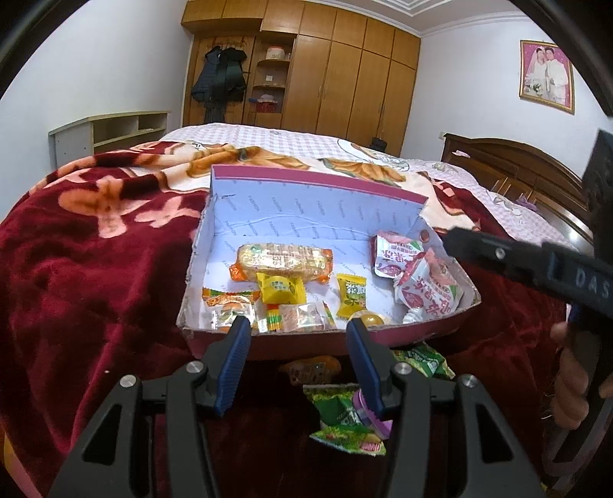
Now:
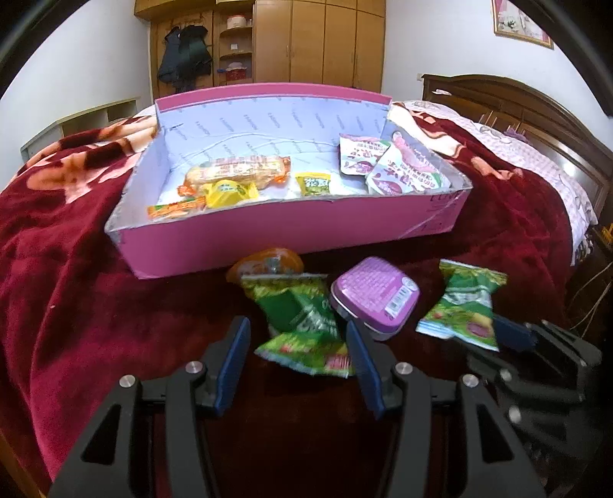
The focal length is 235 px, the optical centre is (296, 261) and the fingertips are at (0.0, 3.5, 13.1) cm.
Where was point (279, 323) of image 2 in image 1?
[328, 419]
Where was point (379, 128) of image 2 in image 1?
[410, 224]
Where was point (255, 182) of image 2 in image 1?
[302, 277]
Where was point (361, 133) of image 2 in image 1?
[394, 228]
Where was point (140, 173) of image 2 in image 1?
[198, 254]
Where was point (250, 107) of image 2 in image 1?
[302, 192]
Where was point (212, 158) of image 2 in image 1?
[259, 236]
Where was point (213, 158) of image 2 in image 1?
[260, 236]
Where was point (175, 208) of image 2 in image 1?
[232, 299]
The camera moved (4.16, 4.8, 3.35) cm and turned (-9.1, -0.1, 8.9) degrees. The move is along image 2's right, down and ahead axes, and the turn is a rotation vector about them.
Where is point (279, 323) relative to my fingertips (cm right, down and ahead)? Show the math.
Match in image 1: (328, 419)
Lens distortion: too large to triangulate
Depth by eye ≈ 11.4 cm
Right of the camera = (x − centre x) × depth / focal length = (279 − 296) × 11.4 / 235 = -0.8 cm
Down from the camera = (y − centre y) × depth / focal length = (323 − 261) × 11.4 / 235 = 3.0 cm
From the fingertips = (right, down, depth) − fingertips = (-0.8, 3.0, 11.4) − (0.0, 3.5, 13.1) = (-0.8, -0.5, -1.7) cm
Would the fingertips close on that exact spot? yes
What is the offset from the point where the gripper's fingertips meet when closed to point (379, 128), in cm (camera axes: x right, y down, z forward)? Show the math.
Match in image 1: (410, 224)
Lens distortion: too large to triangulate
Depth by eye ≈ 25.9 cm
Right of the camera ≈ 10.9 cm
Down from the camera ≈ -17.4 cm
From the fingertips = (right, down, depth) − fingertips = (10.9, -17.4, 25.9) − (0.0, 3.5, 13.1) = (10.9, -20.9, 12.8) cm
Would the fingertips close on that exact spot? no
